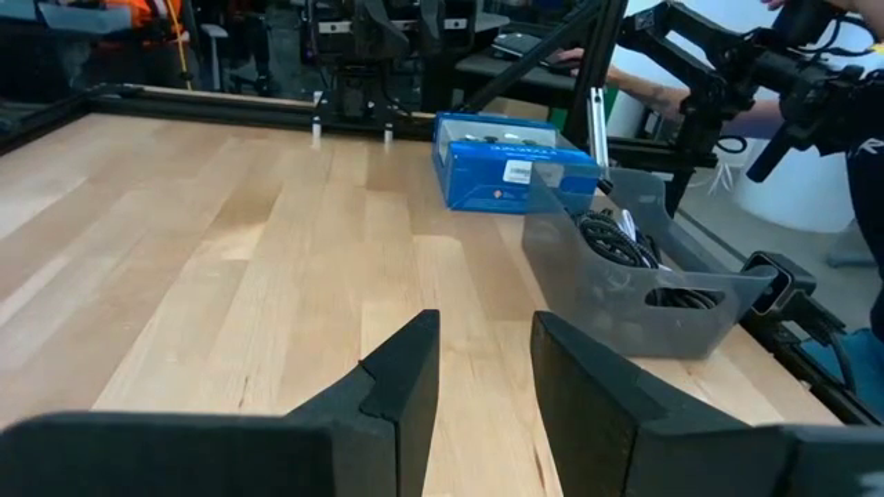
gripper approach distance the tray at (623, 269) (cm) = 18
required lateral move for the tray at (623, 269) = right
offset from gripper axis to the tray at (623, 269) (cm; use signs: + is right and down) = 11, 6
